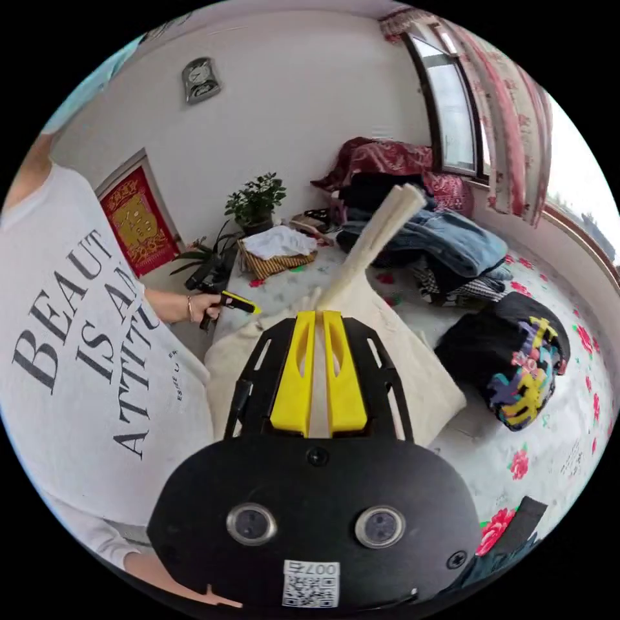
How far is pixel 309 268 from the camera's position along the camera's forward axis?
2.946 ft

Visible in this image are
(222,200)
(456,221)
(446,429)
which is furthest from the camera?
(222,200)

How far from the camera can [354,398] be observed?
0.066 m

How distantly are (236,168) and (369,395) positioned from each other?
171.8 cm

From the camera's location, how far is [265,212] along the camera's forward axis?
3.547 feet

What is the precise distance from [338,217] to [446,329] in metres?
1.134

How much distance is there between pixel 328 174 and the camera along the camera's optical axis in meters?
1.282

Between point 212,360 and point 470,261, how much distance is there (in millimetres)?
812

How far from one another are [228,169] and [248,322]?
4.468 ft

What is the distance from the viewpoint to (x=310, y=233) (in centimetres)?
120.4

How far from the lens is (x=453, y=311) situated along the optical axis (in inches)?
22.43

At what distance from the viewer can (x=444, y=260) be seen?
419 mm

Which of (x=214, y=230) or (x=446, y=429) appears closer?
(x=446, y=429)

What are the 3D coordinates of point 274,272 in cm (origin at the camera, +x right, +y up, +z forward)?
(-19.5, 22.1, 91.0)

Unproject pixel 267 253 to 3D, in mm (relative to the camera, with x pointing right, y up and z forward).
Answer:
(-228, 310, 861)

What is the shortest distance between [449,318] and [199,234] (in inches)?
72.40

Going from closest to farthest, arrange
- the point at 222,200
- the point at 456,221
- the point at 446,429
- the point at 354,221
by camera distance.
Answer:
the point at 446,429, the point at 456,221, the point at 354,221, the point at 222,200

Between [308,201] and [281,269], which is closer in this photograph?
[281,269]

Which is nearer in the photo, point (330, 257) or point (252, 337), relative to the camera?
point (252, 337)

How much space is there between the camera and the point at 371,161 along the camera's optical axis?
97.7 centimetres

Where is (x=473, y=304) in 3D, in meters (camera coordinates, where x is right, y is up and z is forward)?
(0.605, 0.042, 0.523)

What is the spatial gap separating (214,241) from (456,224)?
1.687 metres

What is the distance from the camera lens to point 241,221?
104.6 centimetres
